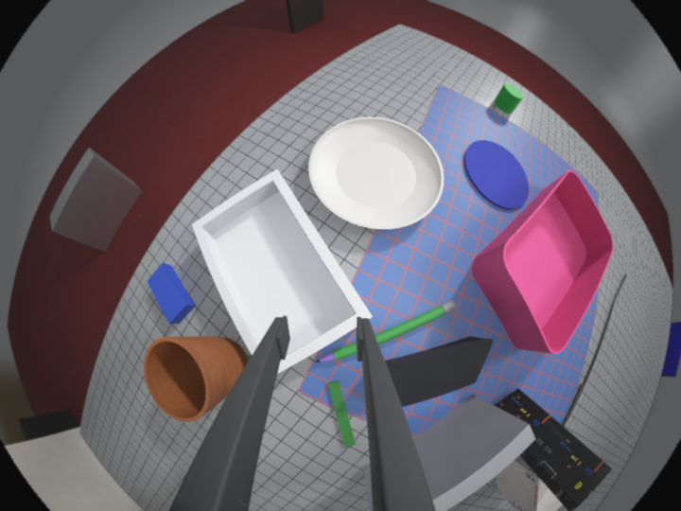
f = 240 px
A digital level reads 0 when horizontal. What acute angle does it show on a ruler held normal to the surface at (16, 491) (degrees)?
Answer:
0
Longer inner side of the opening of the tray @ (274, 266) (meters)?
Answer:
0.14
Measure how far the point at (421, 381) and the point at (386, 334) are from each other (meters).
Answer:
0.05
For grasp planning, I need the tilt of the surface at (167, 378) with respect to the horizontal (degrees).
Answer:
87
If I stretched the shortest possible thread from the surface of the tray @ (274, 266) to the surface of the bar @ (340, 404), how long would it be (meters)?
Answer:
0.03
